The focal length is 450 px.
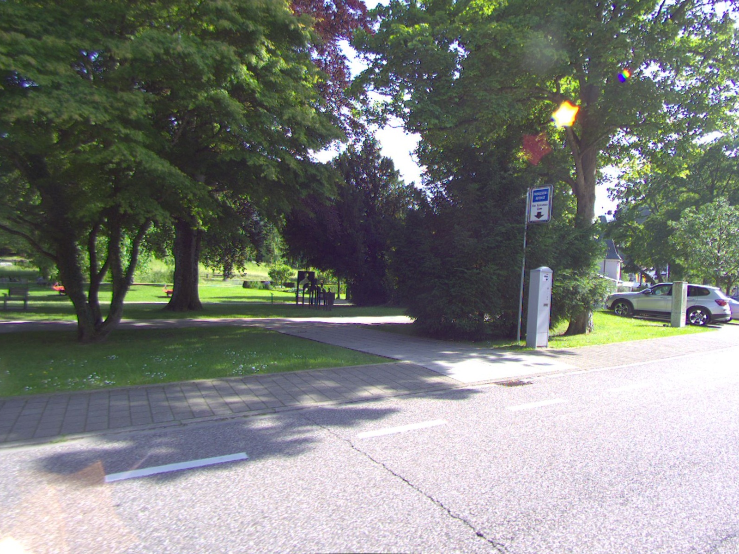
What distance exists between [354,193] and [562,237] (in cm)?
2016

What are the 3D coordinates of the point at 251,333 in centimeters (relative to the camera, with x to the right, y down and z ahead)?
(-297, 136, 1139)

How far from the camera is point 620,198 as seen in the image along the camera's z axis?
69.9 m

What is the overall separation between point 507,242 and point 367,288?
21561 millimetres

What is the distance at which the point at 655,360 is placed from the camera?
30.0 feet

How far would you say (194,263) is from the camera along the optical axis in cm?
2259

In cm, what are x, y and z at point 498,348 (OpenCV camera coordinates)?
(267, 142, 944)

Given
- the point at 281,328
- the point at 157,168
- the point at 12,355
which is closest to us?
the point at 157,168

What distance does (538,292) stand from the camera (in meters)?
10.2

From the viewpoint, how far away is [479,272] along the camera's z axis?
10376mm

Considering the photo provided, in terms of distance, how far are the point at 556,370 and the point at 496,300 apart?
138 inches

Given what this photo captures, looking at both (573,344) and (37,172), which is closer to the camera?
(37,172)

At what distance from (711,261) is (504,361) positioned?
25.3m

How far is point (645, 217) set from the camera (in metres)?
52.1

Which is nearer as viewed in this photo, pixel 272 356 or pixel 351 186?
pixel 272 356

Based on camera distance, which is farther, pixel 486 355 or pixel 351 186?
pixel 351 186

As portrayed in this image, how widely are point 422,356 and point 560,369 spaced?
7.73 feet

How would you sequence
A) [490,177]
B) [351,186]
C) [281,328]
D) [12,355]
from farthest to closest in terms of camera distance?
[351,186], [281,328], [490,177], [12,355]

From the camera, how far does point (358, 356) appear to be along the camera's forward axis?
26.2ft

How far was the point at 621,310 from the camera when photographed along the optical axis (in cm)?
2083

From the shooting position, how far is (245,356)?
755cm

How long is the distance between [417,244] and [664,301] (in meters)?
14.0

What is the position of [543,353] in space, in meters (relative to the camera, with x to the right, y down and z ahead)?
(3.49, 1.48, 9.15)
